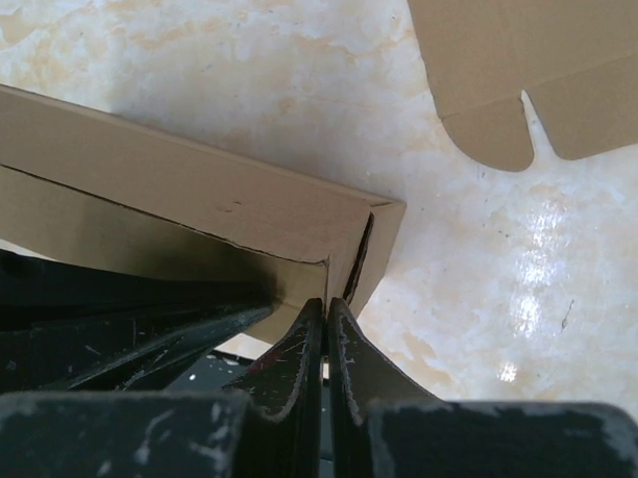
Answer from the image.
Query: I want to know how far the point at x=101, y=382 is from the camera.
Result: 135 millimeters
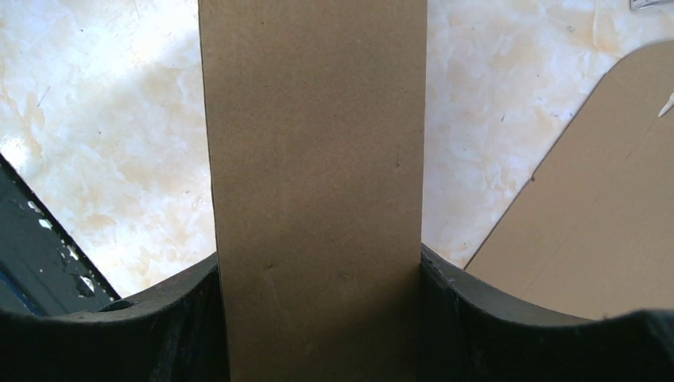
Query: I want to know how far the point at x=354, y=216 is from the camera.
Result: 101 millimeters
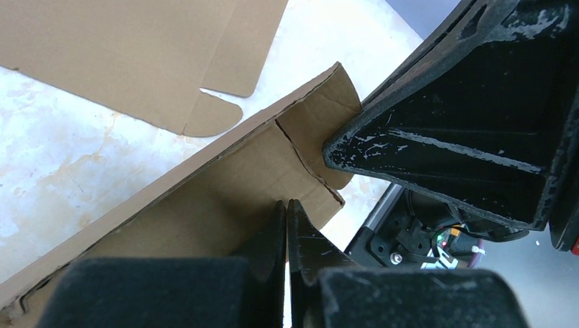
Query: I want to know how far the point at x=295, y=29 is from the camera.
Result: 428 millimeters
